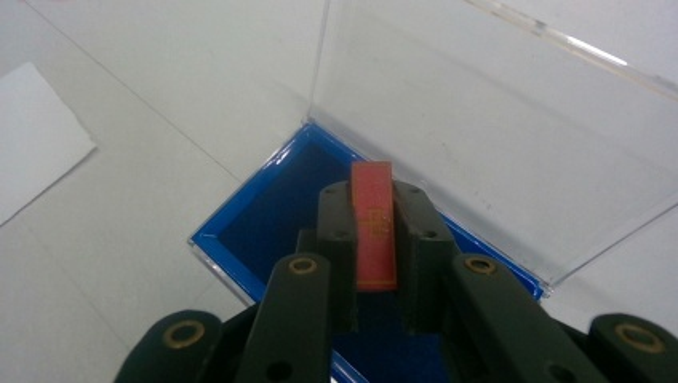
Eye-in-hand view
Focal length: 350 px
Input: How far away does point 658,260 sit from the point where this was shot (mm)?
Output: 160
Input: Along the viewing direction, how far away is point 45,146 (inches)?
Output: 8.1
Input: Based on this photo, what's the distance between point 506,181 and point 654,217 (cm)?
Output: 7.1
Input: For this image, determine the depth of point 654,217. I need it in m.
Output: 0.168
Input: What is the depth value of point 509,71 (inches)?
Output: 8.1
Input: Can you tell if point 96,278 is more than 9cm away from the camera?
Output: Yep.
